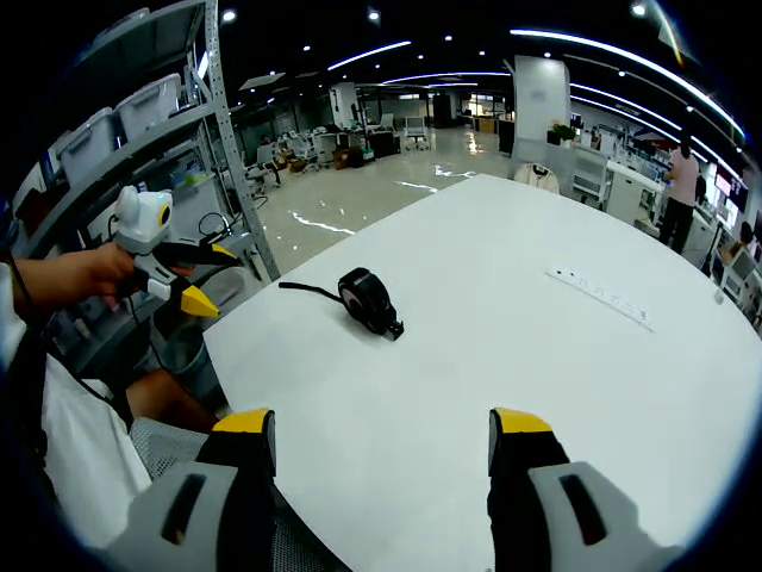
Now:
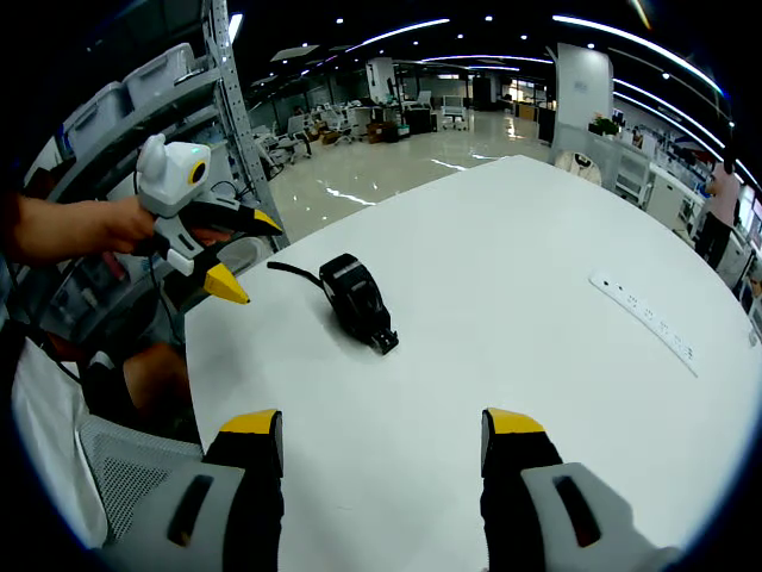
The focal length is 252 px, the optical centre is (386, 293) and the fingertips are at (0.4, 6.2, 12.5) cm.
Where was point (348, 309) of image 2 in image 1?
[368, 308]
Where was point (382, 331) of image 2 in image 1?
[391, 323]
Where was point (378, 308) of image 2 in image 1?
[387, 305]
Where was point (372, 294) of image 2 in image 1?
[383, 295]
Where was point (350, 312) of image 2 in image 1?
[369, 311]
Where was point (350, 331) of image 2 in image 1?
[368, 326]
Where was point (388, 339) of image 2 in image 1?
[397, 328]
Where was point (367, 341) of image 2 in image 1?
[380, 332]
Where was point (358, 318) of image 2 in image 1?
[375, 314]
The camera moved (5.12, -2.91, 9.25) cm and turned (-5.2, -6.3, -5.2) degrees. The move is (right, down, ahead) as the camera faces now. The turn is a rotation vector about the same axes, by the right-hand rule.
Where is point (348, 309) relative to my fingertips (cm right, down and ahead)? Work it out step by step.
Same point in image 1: (368, 308)
Lens distortion: small
Without the rotation = (368, 308) rotated by (5.2, 6.3, 5.2) degrees = (395, 285)
Parallax in x = 395 - 348 = 47 px
Pixels from centre = 395 - 386 = 9 px
Depth = (focal length × move right - pixels from centre × move ahead) / parallax = (252 × 5.12 - 9 × 9.25) / 47 = (1290.24 - 83.25) / 47 = 1206.99 / 47 = 25.7 cm
Right of the camera = (x - centre x) × depth / focal length = (348 - 386) × 25.7 / 252 = -3.9 cm
Down from the camera = (y - centre y) × depth / focal length = (309 - 293) × 25.7 / 252 = 1.6 cm
Offset = (right, down, depth) - fingertips = (-3.9, 1.6, 25.7) - (0.4, 6.2, 12.5) = (-4.3, -4.6, 13.2) cm
Between the fingers? no
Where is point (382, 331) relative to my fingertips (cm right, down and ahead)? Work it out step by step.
Same point in image 1: (391, 323)
Lens distortion: small
Without the rotation = (391, 323) rotated by (5.2, 6.3, 5.2) degrees = (417, 302)
Parallax in x = 417 - 382 = 35 px
Pixels from centre = 417 - 386 = 31 px
Depth = (focal length × move right - pixels from centre × move ahead) / parallax = (252 × 5.12 - 31 × 9.25) / 35 = (1290.24 - 286.75) / 35 = 1003.49 / 35 = 28.7 cm
Right of the camera = (x - centre x) × depth / focal length = (382 - 386) × 28.7 / 252 = -0.5 cm
Down from the camera = (y - centre y) × depth / focal length = (331 - 293) × 28.7 / 252 = 4.3 cm
Offset = (right, down, depth) - fingertips = (-0.5, 4.3, 28.7) - (0.4, 6.2, 12.5) = (-0.9, -1.9, 16.2) cm
Between the fingers? no
